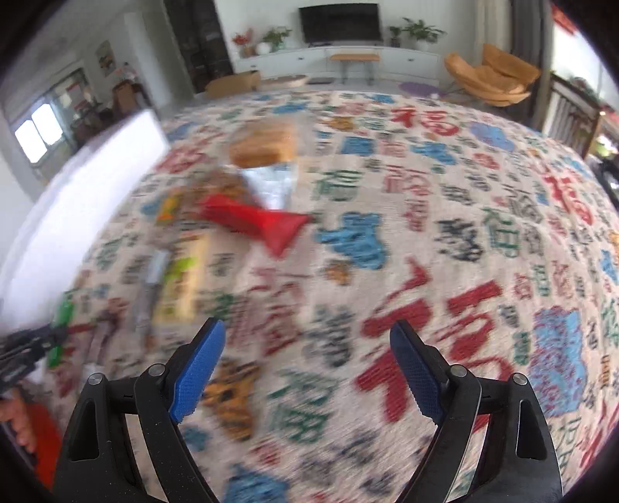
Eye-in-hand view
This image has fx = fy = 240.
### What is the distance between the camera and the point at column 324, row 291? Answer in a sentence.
From where the picture was taken, the point at column 324, row 291 is about 16.9 centimetres away.

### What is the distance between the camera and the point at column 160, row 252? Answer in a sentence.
From where the picture was taken, the point at column 160, row 252 is about 19.6 centimetres away.

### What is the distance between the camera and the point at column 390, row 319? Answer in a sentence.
From where the picture was taken, the point at column 390, row 319 is about 14.9 centimetres away.

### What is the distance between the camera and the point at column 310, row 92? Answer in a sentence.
From where the picture was taken, the point at column 310, row 92 is about 42.7 centimetres away.

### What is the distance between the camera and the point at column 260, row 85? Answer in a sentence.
From where the picture was taken, the point at column 260, row 85 is about 211.4 centimetres away.

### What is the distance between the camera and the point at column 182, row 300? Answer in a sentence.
From where the picture was taken, the point at column 182, row 300 is about 16.4 centimetres away.

